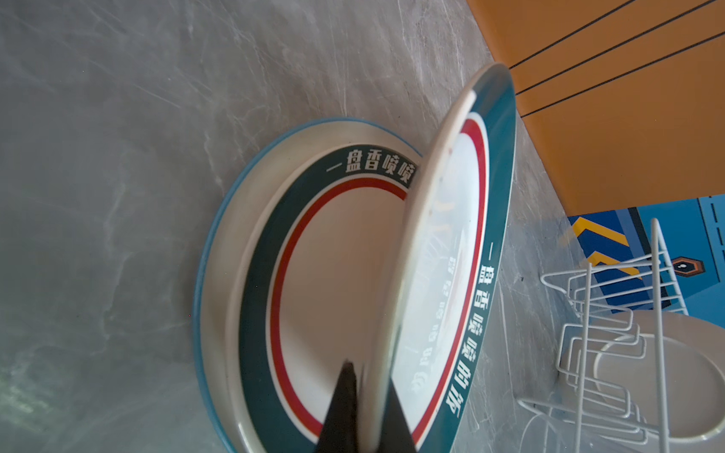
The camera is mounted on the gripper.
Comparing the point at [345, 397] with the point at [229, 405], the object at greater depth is the point at [229, 405].
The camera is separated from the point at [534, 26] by 0.360 m.
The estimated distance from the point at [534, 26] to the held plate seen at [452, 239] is 0.348 m.
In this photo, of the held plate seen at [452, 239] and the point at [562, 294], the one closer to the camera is the held plate seen at [452, 239].
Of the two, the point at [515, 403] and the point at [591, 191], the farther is the point at [591, 191].
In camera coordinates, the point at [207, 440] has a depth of 0.135 m.
